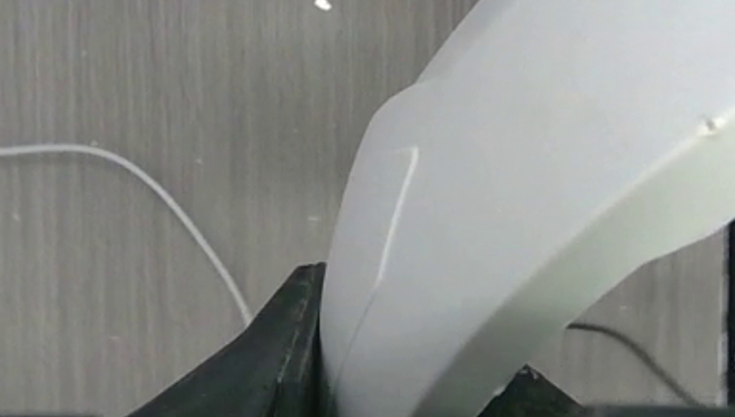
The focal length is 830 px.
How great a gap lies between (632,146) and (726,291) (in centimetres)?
35.3

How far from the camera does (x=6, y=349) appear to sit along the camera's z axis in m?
0.416

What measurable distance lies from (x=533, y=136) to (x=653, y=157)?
13 millimetres

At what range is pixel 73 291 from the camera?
0.412 meters

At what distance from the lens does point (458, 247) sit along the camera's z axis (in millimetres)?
82

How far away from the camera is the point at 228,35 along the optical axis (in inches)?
15.82

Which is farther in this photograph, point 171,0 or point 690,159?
point 171,0

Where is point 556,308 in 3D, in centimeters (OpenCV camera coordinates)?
(1.7, 0.9, 7.5)

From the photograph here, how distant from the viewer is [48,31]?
0.409 metres

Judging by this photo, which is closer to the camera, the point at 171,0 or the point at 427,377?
the point at 427,377

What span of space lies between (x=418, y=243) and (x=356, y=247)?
0.014 metres

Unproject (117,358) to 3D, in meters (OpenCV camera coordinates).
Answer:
(-0.123, 0.074, 0.411)

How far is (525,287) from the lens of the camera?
0.075 meters

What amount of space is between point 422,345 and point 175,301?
0.340m

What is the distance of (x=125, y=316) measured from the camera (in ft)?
1.346

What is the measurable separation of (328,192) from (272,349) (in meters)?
0.297

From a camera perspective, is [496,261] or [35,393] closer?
[496,261]

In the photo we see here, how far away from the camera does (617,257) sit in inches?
2.82

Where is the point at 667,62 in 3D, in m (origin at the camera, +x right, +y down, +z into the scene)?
(0.026, -0.013, 0.071)

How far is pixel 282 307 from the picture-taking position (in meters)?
0.124

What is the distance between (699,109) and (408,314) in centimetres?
3.5
